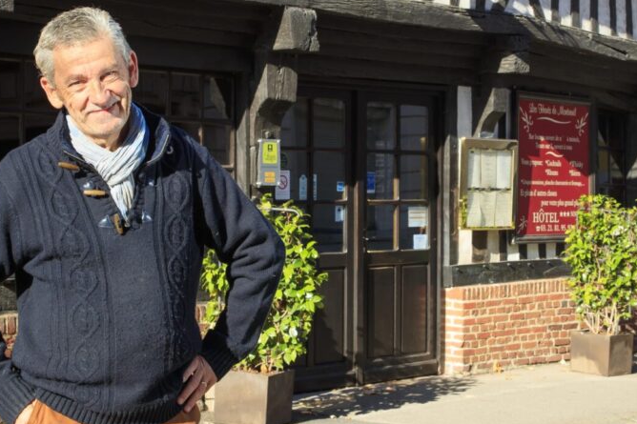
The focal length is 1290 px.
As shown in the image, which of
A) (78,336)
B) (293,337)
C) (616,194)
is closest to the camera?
(78,336)

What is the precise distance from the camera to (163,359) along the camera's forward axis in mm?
3044

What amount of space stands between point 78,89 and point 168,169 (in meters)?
0.29

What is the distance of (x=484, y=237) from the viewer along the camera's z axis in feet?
36.9

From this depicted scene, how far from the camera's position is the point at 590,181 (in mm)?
12518

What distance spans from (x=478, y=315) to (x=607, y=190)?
274 cm

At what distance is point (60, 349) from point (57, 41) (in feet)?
2.36

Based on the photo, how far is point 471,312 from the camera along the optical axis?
11002 mm

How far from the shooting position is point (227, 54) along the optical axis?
9.13 meters

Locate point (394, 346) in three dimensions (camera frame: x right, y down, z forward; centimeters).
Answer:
(62, 110, 1067)

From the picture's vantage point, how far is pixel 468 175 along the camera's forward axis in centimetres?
1088

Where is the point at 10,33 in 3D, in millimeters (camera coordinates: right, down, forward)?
(-1863, -1078, 7852)

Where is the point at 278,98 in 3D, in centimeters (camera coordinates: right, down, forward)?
(-28, -80, 914)

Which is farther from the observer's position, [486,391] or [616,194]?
[616,194]

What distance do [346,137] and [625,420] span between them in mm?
3112

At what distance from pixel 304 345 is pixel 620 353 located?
3641mm

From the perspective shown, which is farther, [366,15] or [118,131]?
[366,15]

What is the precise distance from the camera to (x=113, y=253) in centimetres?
301

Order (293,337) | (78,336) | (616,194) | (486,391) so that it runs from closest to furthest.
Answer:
(78,336), (293,337), (486,391), (616,194)

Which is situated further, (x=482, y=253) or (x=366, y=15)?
(x=482, y=253)

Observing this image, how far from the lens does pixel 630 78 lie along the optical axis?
1283cm

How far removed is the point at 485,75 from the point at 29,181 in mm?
8367

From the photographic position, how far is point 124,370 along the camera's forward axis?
9.84 feet
